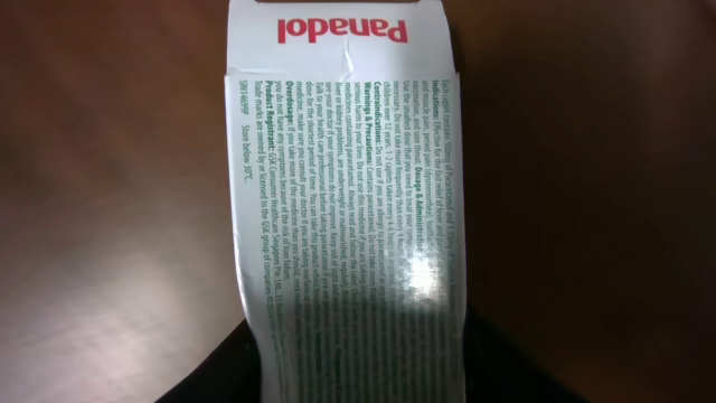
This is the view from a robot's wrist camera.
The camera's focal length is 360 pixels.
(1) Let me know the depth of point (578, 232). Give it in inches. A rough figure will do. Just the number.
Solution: 5
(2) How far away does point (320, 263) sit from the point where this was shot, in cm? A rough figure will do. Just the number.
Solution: 7
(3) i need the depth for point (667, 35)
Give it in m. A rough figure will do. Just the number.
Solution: 0.12
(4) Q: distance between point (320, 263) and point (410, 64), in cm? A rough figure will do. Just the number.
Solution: 5
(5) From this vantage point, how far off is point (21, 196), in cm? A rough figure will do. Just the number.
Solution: 10
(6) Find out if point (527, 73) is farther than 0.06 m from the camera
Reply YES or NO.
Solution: YES
